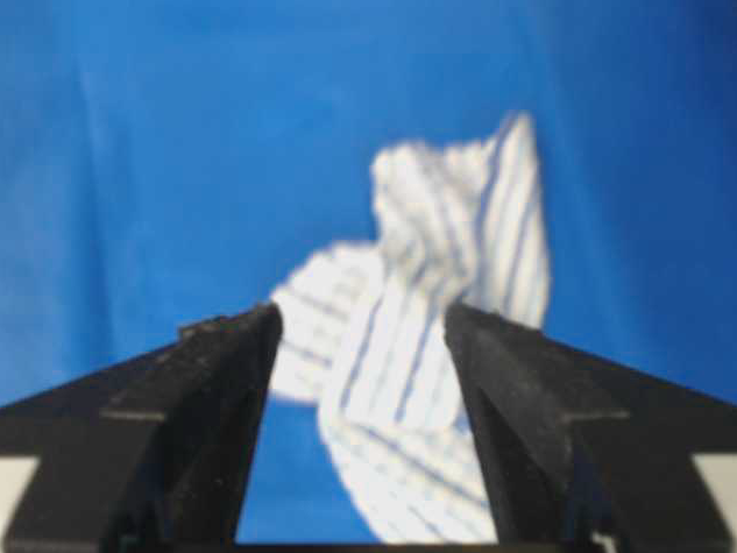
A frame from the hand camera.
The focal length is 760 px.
camera-to-spot at (289, 276) distance:
418 mm
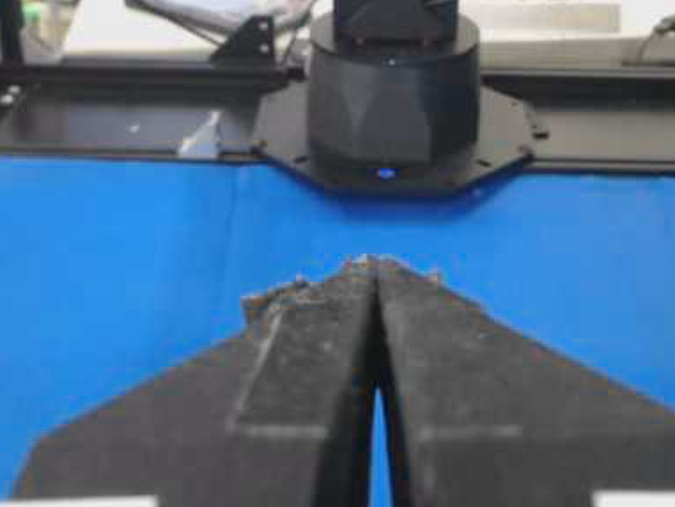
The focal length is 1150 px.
camera-to-spot at (224, 272) distance:
667 mm
